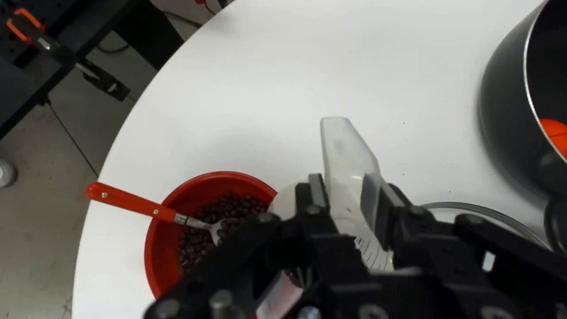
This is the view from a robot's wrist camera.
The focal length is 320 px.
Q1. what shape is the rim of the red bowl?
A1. round

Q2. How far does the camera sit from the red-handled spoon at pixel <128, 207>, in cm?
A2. 31.4 cm

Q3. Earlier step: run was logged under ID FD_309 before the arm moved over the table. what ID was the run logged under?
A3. FD_309

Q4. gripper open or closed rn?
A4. looks closed or nearly closed

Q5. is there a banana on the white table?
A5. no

